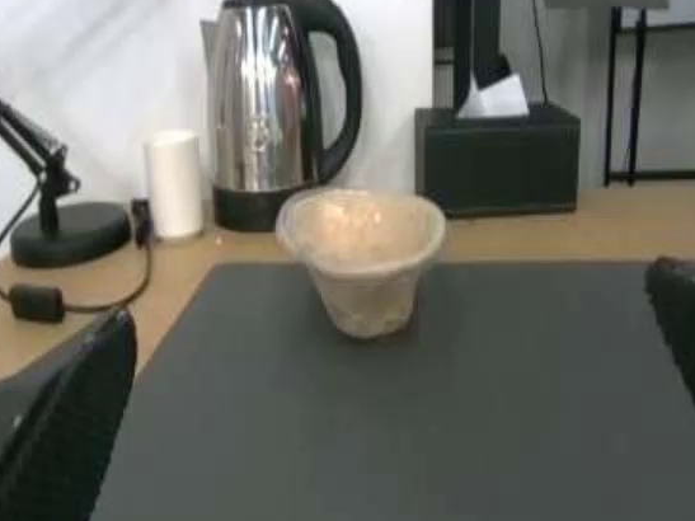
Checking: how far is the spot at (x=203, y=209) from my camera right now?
85.5cm
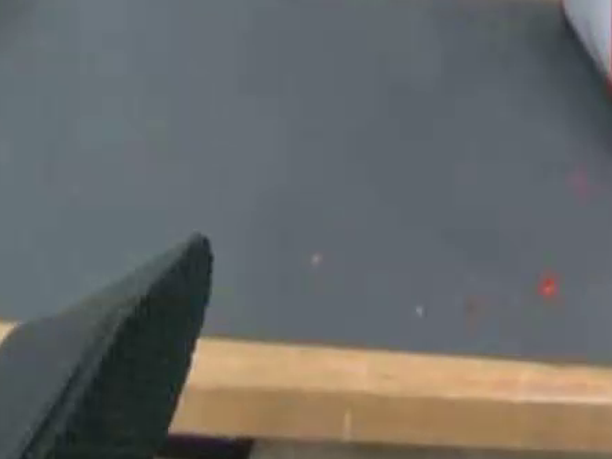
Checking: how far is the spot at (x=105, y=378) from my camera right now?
9.1cm
